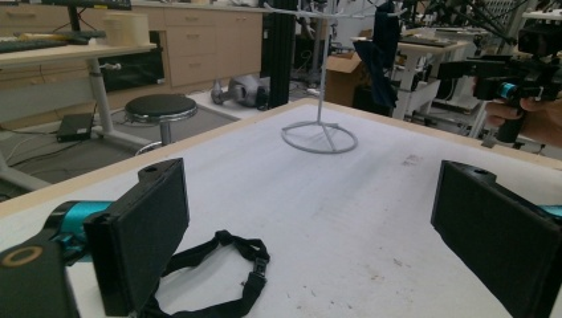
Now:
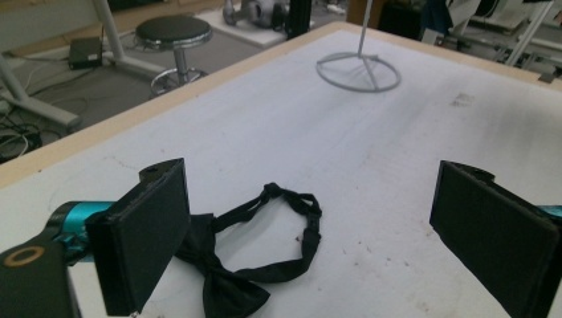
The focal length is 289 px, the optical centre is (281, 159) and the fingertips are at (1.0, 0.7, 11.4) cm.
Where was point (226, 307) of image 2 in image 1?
out of view
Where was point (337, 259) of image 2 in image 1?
[280, 302]
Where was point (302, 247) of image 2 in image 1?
[244, 289]
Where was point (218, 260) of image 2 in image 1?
[156, 302]
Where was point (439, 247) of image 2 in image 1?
[383, 290]
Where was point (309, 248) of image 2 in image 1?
[251, 290]
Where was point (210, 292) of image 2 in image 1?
out of view
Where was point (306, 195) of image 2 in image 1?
[255, 241]
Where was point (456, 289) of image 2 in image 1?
out of view
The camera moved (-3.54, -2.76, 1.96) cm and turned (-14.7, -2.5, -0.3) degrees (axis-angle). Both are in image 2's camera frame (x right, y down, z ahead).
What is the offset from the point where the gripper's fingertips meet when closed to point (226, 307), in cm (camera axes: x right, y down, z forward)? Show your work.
Same point in image 1: out of view, so can't triangulate
Depth by eye ≈ 18.5 cm
Right of the camera = (x - centre x) * depth / focal length = (226 - 281) * 18.5 / 289 = -3.5 cm
Down from the camera = (y - centre y) * depth / focal length = (307 - 159) * 18.5 / 289 = 9.5 cm
Offset = (right, down, depth) - fingertips = (-3.5, 9.5, 18.5) - (1.0, 0.7, 11.4) = (-4.5, 8.8, 7.1) cm
Would closing now pinch that exact spot? no
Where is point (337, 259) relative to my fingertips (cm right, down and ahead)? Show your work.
Same point in image 1: (280, 302)
Lens distortion: small
Corrected for the turn = (280, 302) rotated by (14.7, 2.5, 0.3) degrees = (292, 219)
Disparity in x = 292 - 337 = -45 px
Pixels from centre = 292 - 281 = 11 px
Depth = (focal length * move right - pixels from centre * move ahead) / disparity = (289 * (-3.54) - 11 * 1.96) / (-45) = (-1023.06 - 21.56) / (-45) = -1044.62 / (-45) = 23.2 cm
Right of the camera = (x - centre x) * depth / focal length = (337 - 281) * 23.2 / 289 = 4.5 cm
Down from the camera = (y - centre y) * depth / focal length = (259 - 159) * 23.2 / 289 = 8.0 cm
Offset = (right, down, depth) - fingertips = (4.5, 8.0, 23.2) - (1.0, 0.7, 11.4) = (3.5, 7.3, 11.8) cm
Would closing now pinch that exact spot? no
